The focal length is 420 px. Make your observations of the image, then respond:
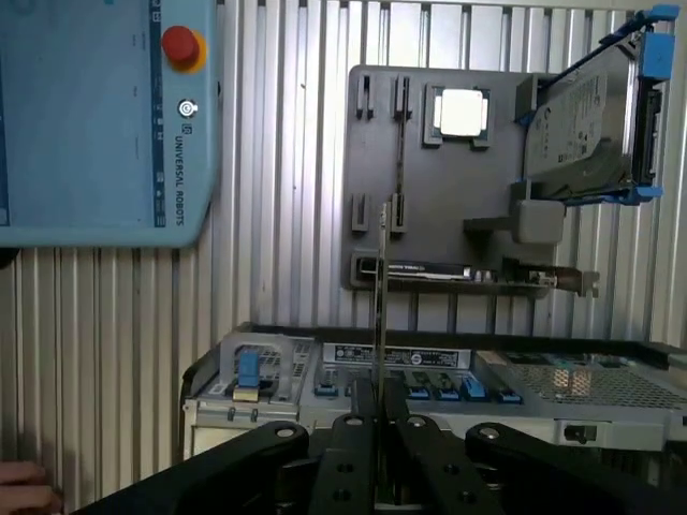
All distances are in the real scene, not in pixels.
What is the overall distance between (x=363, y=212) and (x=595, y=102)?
20.1cm

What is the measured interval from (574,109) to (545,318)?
20.5cm

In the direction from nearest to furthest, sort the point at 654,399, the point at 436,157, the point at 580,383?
1. the point at 654,399
2. the point at 580,383
3. the point at 436,157

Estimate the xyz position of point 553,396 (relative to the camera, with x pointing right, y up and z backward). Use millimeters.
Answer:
(149, -95, -296)

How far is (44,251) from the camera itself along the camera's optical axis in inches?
16.47

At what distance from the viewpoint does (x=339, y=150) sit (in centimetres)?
41.8

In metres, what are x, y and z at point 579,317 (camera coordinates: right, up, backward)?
(0.240, -0.055, -0.426)

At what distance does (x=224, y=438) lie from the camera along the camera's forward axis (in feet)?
0.85

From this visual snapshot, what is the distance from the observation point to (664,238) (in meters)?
0.42

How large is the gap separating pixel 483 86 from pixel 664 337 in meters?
0.31

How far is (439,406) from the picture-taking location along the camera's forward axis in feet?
0.88

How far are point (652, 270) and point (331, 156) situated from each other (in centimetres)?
34.4

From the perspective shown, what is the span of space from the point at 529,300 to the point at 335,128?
0.854 feet

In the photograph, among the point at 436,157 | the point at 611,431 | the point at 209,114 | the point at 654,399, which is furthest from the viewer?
the point at 436,157

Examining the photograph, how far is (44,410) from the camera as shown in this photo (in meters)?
0.43

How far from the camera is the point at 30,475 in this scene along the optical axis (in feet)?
1.31

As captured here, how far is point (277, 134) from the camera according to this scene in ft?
1.37

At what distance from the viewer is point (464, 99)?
0.39 m

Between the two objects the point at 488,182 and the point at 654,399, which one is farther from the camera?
the point at 488,182

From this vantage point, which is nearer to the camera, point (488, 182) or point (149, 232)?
point (149, 232)

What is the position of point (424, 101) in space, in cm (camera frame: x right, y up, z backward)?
(7.8, 15.4, -40.2)

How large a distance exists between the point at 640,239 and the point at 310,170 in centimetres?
33.8
